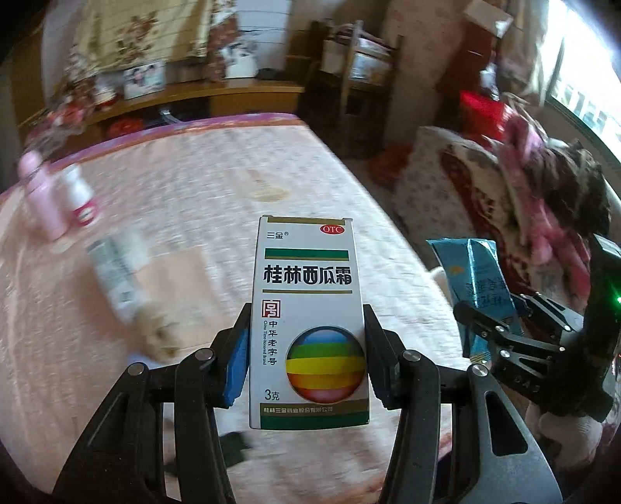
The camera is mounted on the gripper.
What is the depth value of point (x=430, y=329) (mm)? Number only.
274
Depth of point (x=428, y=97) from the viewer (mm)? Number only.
1224
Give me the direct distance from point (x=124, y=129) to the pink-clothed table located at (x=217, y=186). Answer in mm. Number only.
1186
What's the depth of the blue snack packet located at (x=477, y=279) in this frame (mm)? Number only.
155
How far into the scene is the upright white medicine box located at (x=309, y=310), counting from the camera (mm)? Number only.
99
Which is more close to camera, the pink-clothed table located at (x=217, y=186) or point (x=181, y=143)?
pink-clothed table located at (x=217, y=186)
